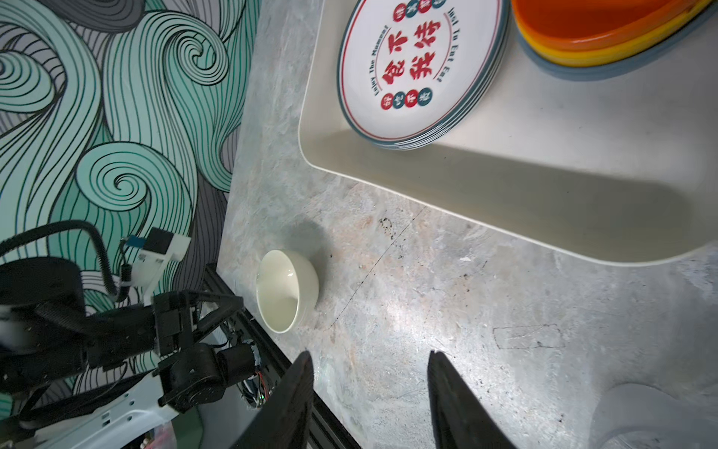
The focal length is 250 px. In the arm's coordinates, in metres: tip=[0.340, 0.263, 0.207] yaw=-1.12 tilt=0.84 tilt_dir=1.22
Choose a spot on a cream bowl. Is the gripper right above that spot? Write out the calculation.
Cream bowl: pixel (285, 289)
Going straight down, the gripper lands at: (489, 291)
Gap right in the image ≈ -0.322 m
Gap up in the image ≈ -0.025 m
Image right, in the arm's axes = (cos(yaw), sin(yaw)) = (cos(-1.12), sin(-1.12)) = (0.436, -0.900)
Image up, in the arm's axes = (-sin(yaw), cos(yaw)) = (0.900, 0.436)
Move = gap right · image right + gap up · image up = -0.322 · (0.436, -0.900) + (-0.025) · (0.900, 0.436) = (-0.163, 0.279) m
Goal = tip + move = (0.340, 0.263) + (-0.163, 0.279) = (0.177, 0.542) m
Length of the move = √((-0.163)² + 0.279²) = 0.323 m
Lined up (within 0.02 m)? 0.323 ≥ 0.02, so no
